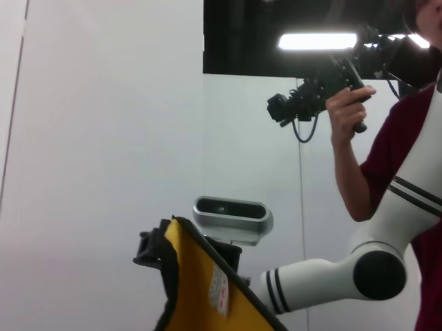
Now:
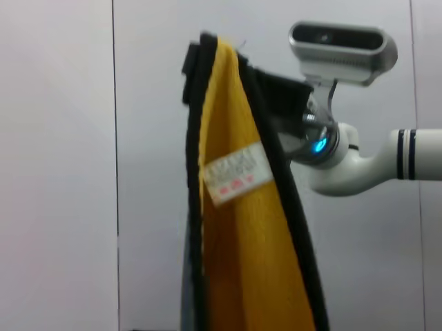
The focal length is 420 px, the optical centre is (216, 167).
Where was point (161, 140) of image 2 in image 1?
[49, 235]
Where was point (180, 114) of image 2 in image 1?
[73, 208]
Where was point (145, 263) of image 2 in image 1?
out of view
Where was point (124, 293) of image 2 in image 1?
out of view
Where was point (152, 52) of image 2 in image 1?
[51, 146]
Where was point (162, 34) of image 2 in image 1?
[65, 129]
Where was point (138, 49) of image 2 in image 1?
[37, 141]
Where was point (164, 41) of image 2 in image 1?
[65, 136]
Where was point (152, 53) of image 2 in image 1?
[51, 146]
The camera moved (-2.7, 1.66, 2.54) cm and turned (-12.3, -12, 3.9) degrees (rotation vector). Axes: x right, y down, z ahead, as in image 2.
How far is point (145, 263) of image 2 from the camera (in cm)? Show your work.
Same point in image 1: out of view, so can't triangulate
Depth ~ 79.4 cm
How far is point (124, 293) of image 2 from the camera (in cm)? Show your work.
Same point in image 1: out of view, so can't triangulate
Depth ~ 79.0 cm
